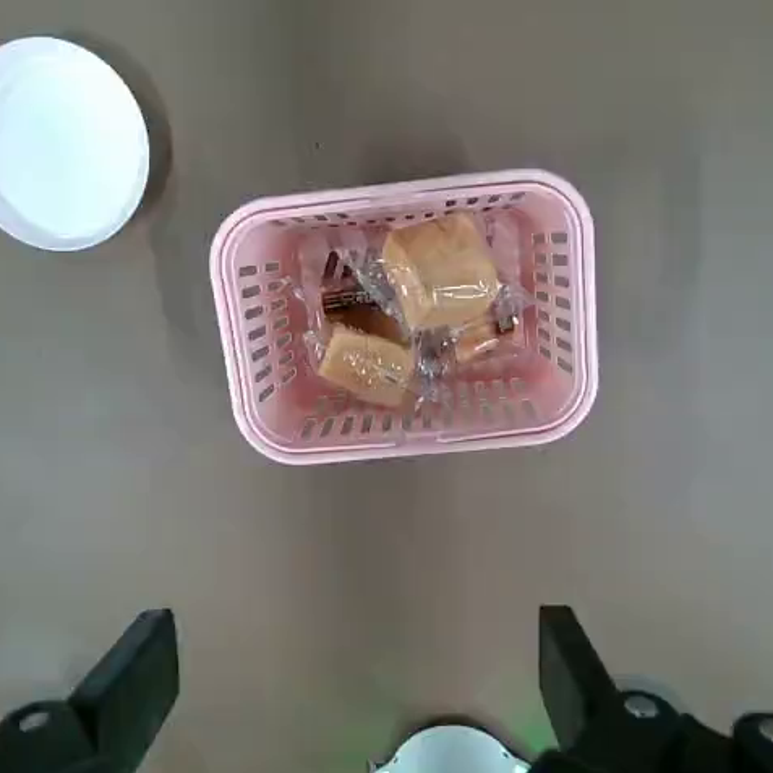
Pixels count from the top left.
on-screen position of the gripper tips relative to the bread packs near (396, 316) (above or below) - Below.
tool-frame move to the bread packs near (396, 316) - 0.6 cm to the right; 7.4 cm up; 36.8 cm forward.
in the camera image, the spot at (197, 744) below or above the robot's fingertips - Below.
